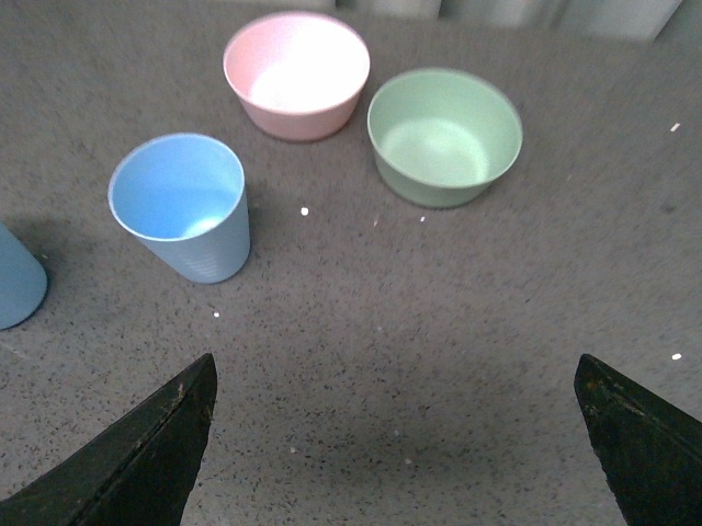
distance from camera to the spot at pixel (470,427)? A rough figure will do. about 279 mm
From the spot at pixel (67,34), how far is the spot at pixel (630,376)? A rough figure will do. about 576 mm
Which of the spot at pixel (660,141) or the spot at pixel (359,487) is the shorter distance from the camera? the spot at pixel (359,487)
what is distance of the spot at pixel (452,116) to the camera
A rough figure will do. about 377 mm
How far does the camera sit from the spot at pixel (645,124)? A rough figure will do. about 408 mm
In this image, is the spot at pixel (630,376) over 200 mm away from the camera? (yes/no) yes
Estimate the camera's range to the spot at pixel (67,34). A rough figure will do. about 426 mm
